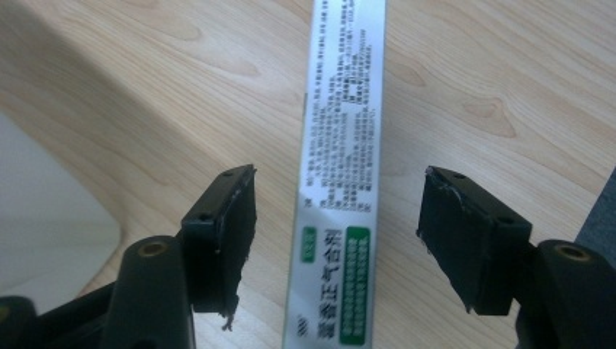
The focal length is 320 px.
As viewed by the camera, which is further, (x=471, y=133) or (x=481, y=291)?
(x=471, y=133)

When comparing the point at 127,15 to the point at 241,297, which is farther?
the point at 127,15

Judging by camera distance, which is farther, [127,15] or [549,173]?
[127,15]

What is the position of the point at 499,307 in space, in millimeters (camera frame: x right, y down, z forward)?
(46, 32, 75)

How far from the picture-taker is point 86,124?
207 mm

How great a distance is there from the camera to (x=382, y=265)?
0.624 ft

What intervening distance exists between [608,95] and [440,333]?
0.627ft

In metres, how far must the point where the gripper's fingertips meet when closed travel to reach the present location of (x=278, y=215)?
0.090

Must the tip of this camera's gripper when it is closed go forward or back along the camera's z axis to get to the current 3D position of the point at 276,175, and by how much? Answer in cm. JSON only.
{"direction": "forward", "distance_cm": 8.8}

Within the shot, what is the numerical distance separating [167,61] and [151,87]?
0.069 ft

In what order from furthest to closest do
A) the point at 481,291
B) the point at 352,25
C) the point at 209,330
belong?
1. the point at 209,330
2. the point at 352,25
3. the point at 481,291

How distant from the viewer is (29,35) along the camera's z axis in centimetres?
21.9

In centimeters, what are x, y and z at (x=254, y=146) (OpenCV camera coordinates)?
(-3.4, -1.8, 20.4)

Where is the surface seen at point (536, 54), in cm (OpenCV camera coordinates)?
(15.7, -8.2, 21.4)

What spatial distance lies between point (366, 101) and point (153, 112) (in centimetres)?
15.7

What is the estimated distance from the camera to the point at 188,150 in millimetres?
203

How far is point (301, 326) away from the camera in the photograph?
9.8cm

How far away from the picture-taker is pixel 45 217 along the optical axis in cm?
13.5

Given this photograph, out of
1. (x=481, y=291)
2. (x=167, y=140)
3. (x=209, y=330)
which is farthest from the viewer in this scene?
(x=167, y=140)

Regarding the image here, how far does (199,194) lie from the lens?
198 millimetres

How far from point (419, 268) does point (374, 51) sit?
0.134 m

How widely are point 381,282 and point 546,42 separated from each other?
198mm

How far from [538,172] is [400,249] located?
0.336 ft

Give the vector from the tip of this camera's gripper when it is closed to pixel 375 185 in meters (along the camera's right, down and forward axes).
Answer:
(0.014, -0.003, -0.006)

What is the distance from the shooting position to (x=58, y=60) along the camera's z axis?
0.705 ft

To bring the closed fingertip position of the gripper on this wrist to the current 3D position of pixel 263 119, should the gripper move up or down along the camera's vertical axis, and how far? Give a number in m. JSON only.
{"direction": "up", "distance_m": 0.042}

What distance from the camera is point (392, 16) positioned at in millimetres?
219
